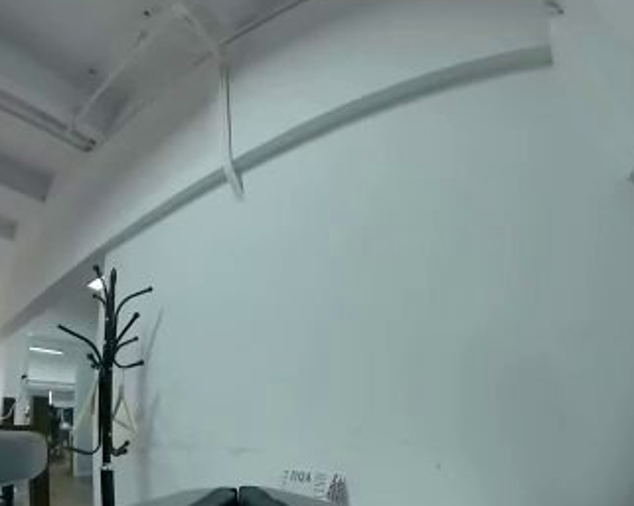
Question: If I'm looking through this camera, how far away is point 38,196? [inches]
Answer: 103.7

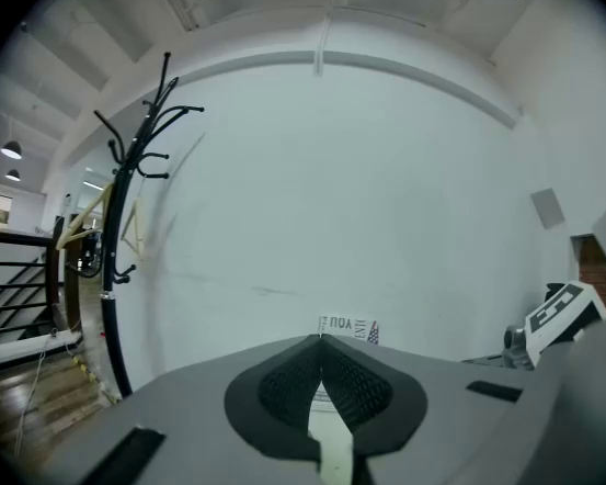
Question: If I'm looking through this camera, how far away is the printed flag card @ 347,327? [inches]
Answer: 16.0

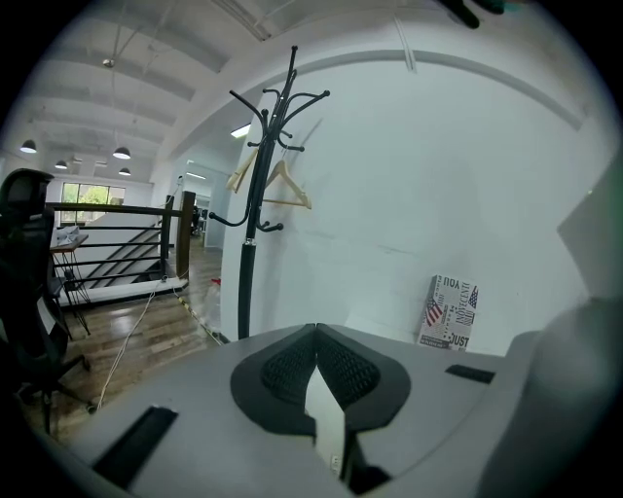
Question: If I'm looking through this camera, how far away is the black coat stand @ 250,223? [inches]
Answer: 18.2

